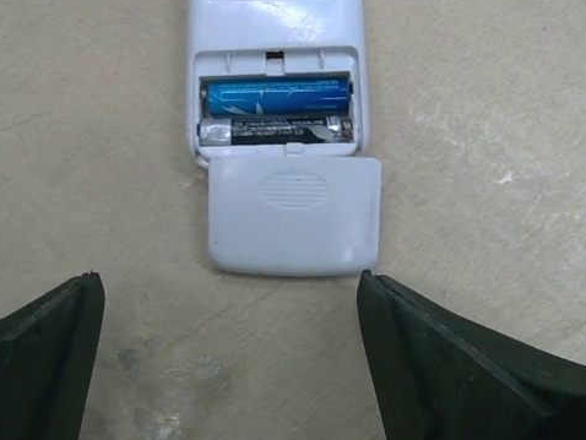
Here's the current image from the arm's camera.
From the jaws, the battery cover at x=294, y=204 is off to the right as seen in the photo.
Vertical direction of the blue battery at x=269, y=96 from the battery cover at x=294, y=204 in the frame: up
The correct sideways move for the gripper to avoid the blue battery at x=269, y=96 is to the left.
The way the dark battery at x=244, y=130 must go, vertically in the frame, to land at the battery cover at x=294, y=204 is down.
